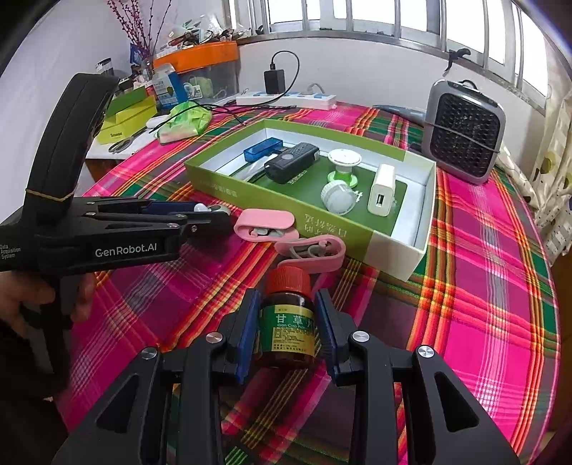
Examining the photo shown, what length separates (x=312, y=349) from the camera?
9.5 cm

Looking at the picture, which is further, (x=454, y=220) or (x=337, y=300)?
(x=454, y=220)

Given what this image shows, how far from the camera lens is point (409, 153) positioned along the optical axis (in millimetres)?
205

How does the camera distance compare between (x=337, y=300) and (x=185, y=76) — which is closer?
(x=337, y=300)

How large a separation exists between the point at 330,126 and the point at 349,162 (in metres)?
0.182

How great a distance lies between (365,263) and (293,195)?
0.100 metres

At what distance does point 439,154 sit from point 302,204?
23.2cm

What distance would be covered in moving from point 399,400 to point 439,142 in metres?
0.295

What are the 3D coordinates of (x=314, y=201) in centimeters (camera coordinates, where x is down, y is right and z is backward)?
(-3.7, 2.9, -20.7)

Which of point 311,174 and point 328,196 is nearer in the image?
point 328,196

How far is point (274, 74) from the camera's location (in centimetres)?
42.3

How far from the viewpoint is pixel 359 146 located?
238mm

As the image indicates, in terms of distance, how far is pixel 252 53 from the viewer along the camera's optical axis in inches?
21.71

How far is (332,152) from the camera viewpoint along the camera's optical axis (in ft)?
0.679

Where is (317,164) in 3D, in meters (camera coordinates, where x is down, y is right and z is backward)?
(-0.091, 0.039, -0.252)

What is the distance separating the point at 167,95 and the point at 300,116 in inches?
20.08

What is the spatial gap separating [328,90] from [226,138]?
510 millimetres

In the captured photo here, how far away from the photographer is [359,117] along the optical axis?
0.391 meters

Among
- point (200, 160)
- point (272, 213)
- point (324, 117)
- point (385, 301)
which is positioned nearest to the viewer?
point (385, 301)

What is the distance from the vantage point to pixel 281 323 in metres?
0.096

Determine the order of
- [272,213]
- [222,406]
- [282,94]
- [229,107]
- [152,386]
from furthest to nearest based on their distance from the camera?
[229,107] > [282,94] > [272,213] > [222,406] > [152,386]

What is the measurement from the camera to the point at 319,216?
0.151 metres

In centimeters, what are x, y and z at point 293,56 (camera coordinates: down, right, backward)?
(-58.6, 2.9, -52.0)
